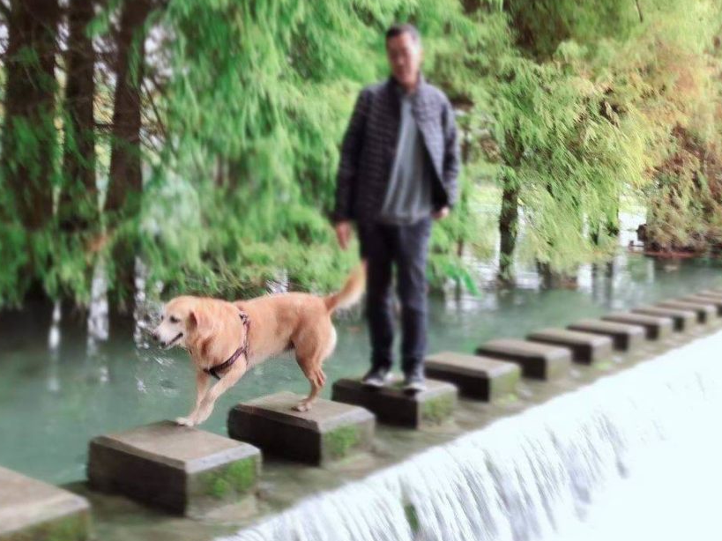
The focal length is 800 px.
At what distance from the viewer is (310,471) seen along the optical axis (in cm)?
253

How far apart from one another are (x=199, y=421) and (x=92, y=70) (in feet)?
10.8

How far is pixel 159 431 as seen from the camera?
2.36m

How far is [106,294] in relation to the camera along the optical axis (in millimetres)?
5353

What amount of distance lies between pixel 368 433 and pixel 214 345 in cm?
76

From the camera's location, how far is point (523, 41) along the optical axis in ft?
24.8

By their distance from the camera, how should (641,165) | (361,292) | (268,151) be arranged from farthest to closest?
(641,165) > (268,151) > (361,292)

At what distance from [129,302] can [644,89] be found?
500cm

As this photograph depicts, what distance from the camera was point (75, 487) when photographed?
7.55ft

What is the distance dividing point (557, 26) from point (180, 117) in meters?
4.37

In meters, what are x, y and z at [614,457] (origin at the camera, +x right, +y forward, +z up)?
(1.22, 3.84, -0.90)

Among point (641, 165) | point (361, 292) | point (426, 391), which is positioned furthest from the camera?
point (641, 165)

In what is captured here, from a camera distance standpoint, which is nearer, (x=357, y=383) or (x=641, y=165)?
(x=357, y=383)

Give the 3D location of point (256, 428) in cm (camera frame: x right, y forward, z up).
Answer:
(-35, 270, -54)

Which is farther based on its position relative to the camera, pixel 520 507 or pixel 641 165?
pixel 641 165

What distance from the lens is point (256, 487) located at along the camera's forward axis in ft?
7.58

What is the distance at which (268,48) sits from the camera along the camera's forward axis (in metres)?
4.44

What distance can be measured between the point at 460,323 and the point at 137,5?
12.5 ft

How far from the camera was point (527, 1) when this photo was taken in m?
7.41

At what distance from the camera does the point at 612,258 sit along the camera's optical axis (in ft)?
31.7

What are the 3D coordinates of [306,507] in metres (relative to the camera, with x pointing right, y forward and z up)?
(-0.16, 2.32, -0.69)

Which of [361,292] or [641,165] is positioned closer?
[361,292]

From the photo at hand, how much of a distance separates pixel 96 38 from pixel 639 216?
5560 millimetres
